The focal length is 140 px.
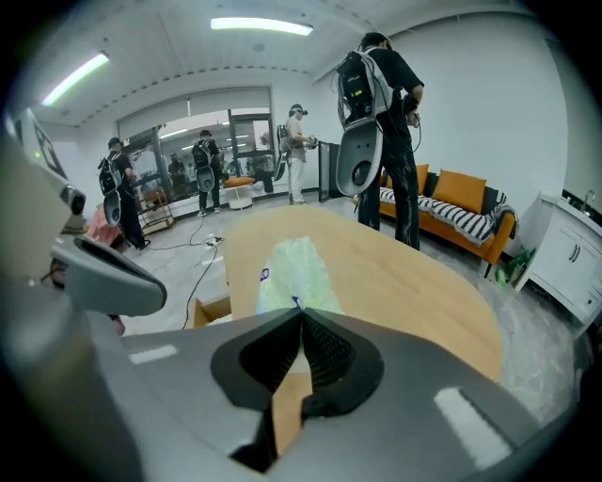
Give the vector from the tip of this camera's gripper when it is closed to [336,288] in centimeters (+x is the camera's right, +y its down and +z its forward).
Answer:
(7.5, 5.2, 17.1)

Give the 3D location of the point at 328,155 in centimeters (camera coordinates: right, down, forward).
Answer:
(47.5, -152.1, 240.9)

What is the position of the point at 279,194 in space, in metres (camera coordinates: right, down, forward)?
(-0.555, -1.028, 3.272)

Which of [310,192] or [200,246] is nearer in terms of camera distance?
[200,246]

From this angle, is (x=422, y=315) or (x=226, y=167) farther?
(x=226, y=167)

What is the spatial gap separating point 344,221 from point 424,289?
1.274 ft

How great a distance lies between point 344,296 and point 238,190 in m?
2.768

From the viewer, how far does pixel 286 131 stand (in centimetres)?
183.8

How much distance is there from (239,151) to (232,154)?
0.555 feet

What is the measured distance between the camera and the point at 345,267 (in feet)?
1.086

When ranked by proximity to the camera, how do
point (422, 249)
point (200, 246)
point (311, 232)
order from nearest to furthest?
point (311, 232), point (422, 249), point (200, 246)

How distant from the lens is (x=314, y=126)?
2849mm

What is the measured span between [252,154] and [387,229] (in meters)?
3.110

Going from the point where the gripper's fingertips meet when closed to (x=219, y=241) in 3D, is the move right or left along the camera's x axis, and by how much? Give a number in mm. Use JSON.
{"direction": "left", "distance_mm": 923}

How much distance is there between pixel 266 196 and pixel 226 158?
125.7 centimetres

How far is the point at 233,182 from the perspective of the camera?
2262 millimetres

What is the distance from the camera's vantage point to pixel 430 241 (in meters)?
1.141

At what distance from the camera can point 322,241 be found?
0.447 metres

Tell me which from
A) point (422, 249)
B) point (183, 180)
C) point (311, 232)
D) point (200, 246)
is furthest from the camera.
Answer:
point (183, 180)

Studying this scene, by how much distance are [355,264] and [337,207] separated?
2.016m

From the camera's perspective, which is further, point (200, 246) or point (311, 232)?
point (200, 246)

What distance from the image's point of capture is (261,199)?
310.9 cm

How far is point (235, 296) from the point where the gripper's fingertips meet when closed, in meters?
0.227

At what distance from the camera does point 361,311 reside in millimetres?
225

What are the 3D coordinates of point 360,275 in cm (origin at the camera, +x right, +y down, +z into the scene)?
(13.0, 8.5, 30.2)

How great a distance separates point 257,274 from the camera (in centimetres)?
33.2

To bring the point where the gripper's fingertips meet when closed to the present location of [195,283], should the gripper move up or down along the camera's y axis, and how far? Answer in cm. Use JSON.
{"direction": "down", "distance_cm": 31.1}
